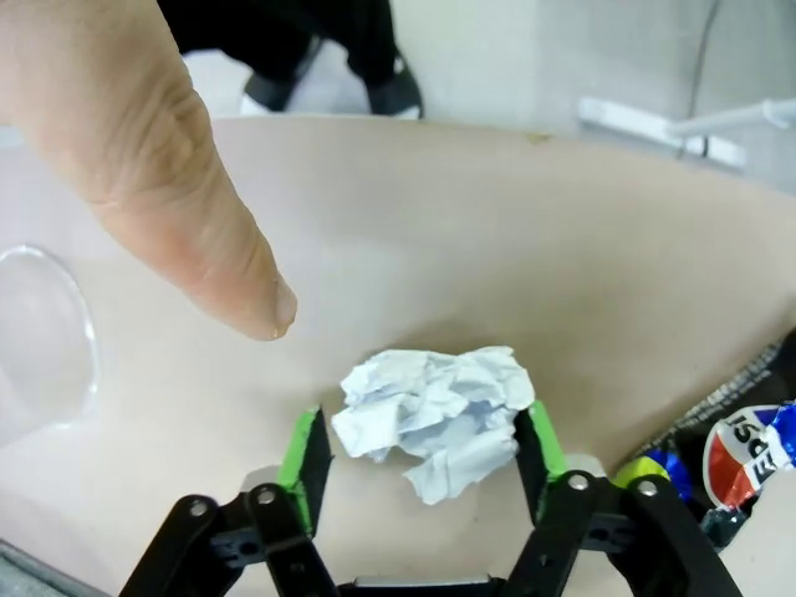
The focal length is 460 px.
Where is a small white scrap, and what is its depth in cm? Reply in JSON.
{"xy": [443, 407], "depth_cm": 12.7}
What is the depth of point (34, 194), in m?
0.15
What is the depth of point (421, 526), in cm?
16.9
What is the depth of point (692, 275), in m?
0.14
